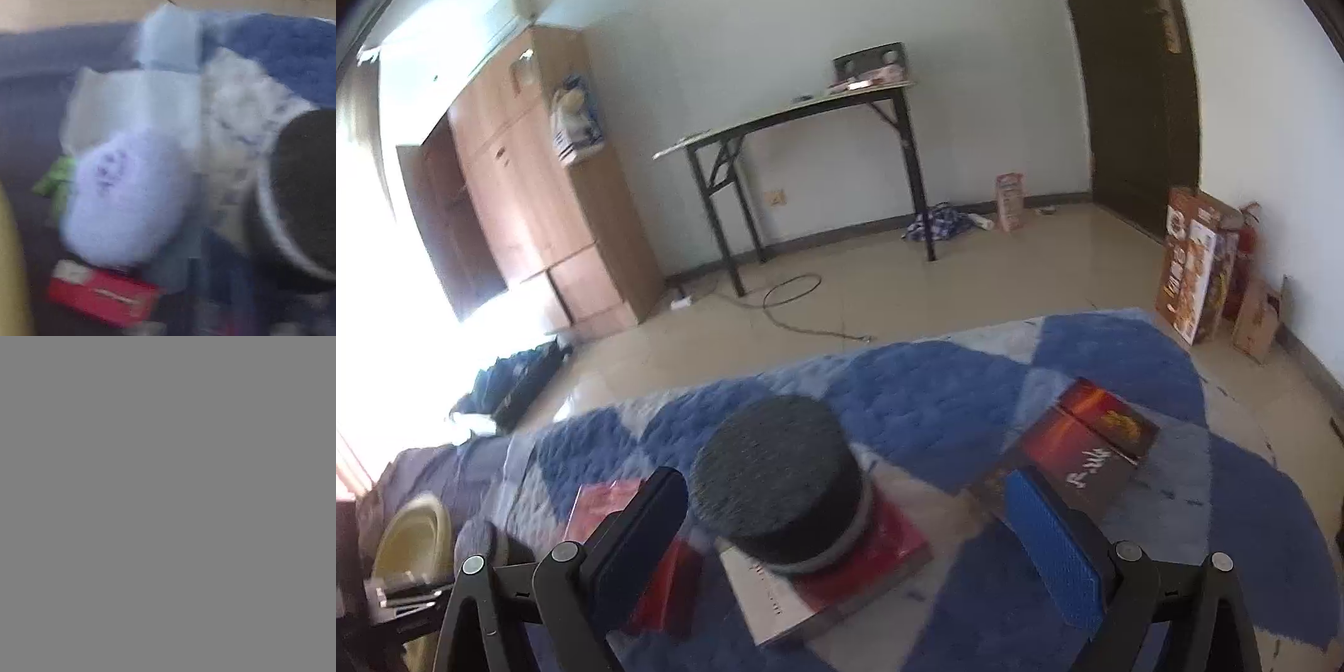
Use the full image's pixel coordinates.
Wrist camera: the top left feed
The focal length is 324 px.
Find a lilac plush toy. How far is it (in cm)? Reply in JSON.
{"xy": [129, 198], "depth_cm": 10.8}
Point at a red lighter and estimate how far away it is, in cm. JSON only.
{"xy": [104, 296], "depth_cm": 10.8}
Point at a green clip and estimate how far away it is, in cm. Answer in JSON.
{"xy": [55, 178], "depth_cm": 13.6}
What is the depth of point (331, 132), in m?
0.107
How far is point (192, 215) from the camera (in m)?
0.135
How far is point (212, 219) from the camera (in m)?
0.135
